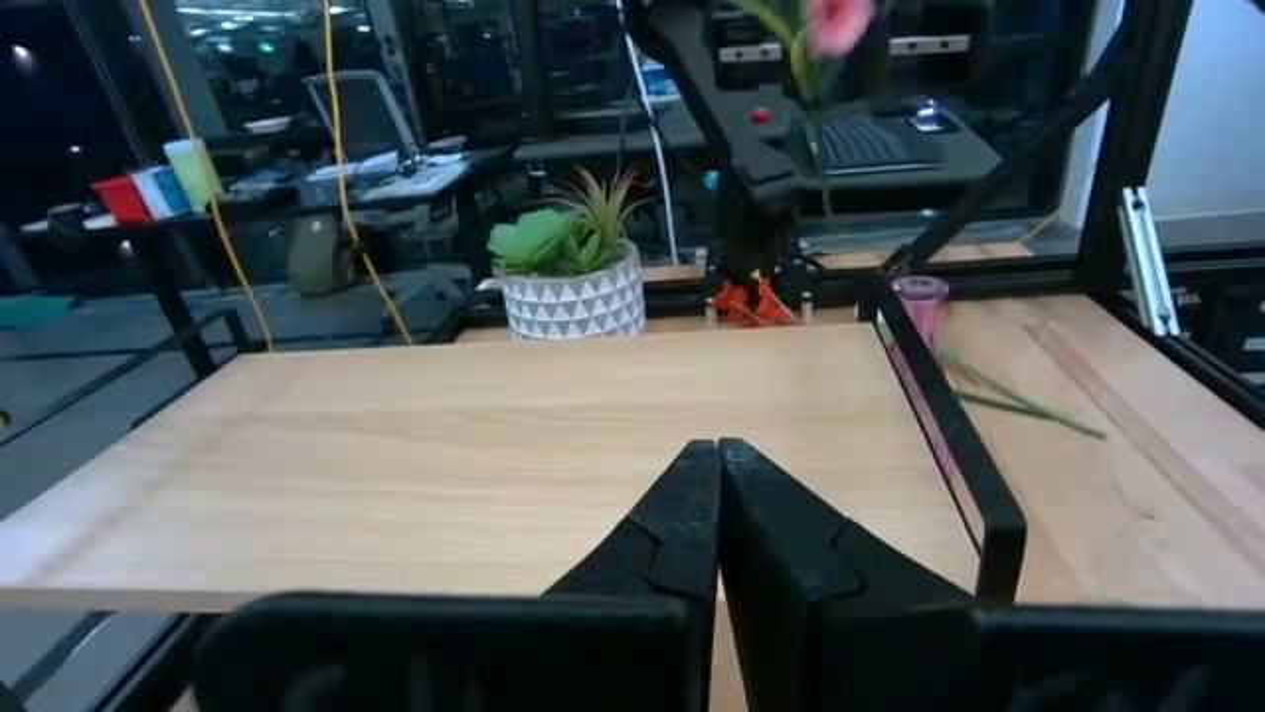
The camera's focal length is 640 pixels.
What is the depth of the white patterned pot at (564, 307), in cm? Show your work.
Physical size ≈ 12.4 cm
Edge pixels: (507, 308), (640, 286)
Apparent size = sqrt((640 - 507)^2 + (308 - 286)^2) = 135 px
Depth = focal length * physical size / apparent size = 640 * 12.4 / 135 = 58.8 cm
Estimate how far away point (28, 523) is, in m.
0.283
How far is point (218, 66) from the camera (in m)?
3.333
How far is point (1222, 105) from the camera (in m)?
2.250
